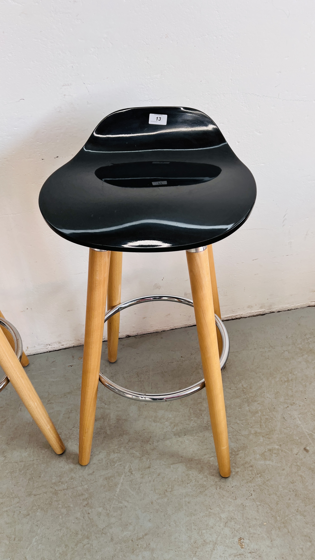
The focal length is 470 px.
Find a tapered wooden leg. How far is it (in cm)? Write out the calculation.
Pixel: (209, 353)
Edges: (196, 252), (225, 476)
Apparent span = √((225 - 196)² + (476 - 252)²) = 226 px
Real span ≈ 47.8 cm
Depth = focal length × real span / apparent span = 470 × 47.8 / 226 = 99.4 cm
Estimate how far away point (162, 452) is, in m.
1.28
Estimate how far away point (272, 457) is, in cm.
124.6
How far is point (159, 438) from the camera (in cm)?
131.8
